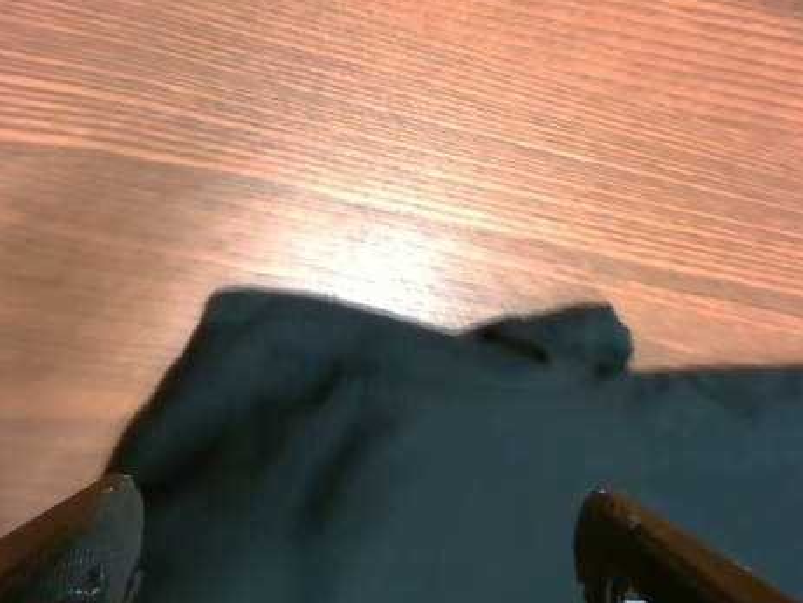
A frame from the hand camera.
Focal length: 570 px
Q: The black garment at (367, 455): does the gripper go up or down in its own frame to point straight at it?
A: Down
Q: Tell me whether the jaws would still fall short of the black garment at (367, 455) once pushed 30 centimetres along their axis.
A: No
